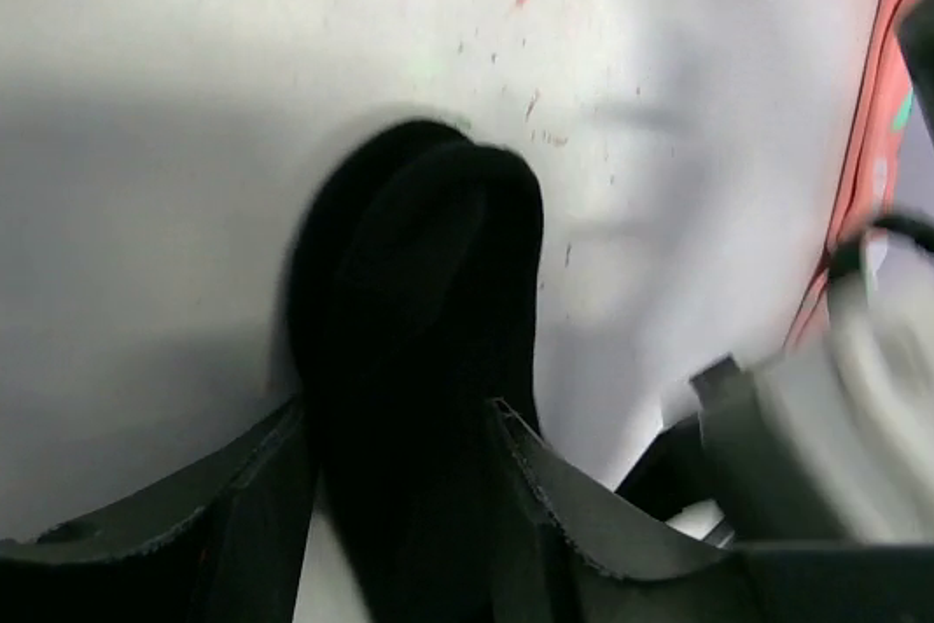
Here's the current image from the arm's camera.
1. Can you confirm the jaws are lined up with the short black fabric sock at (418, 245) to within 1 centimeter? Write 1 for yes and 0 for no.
0
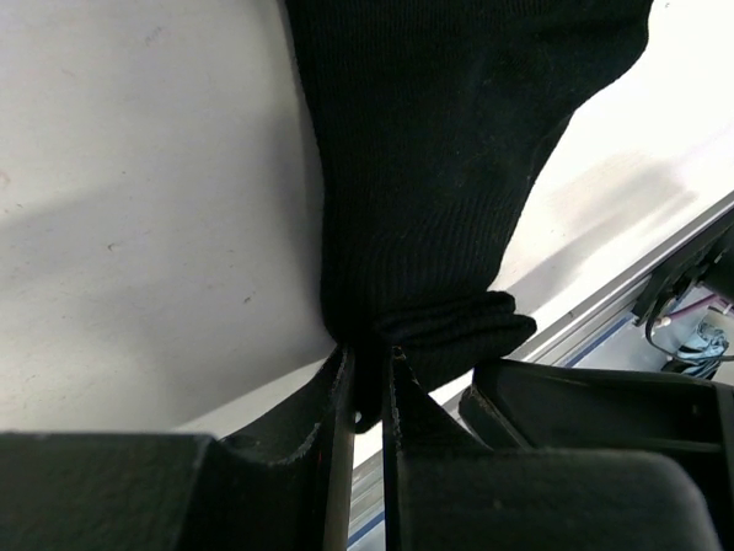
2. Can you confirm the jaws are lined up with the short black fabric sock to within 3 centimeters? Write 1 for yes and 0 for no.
0
